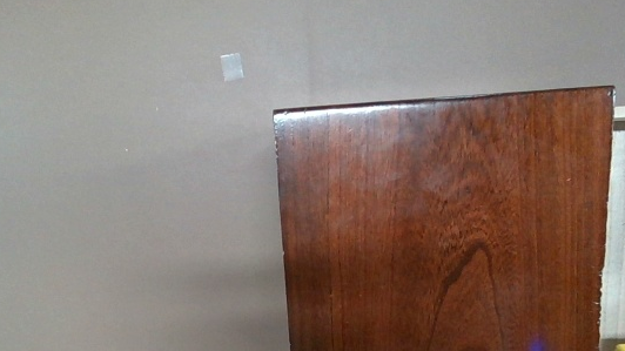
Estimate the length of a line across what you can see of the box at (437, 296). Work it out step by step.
Physical size ~ 25.3 cm
Edge pixels: (288, 307), (601, 285)
Size in pixels = sqrt((601 - 288)**2 + (307 - 285)**2) = 314 px
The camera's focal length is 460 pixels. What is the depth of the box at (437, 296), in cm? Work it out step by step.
Distance from the camera = focal length * physical size / size in pixels = 460 * 25.3 / 314 = 37.1 cm
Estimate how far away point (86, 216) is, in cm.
59.0
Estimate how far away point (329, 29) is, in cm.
53.2
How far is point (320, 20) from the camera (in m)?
0.530
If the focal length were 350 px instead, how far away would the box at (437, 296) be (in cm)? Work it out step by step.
Distance from the camera = focal length * physical size / size in pixels = 350 * 25.3 / 314 = 28.2 cm
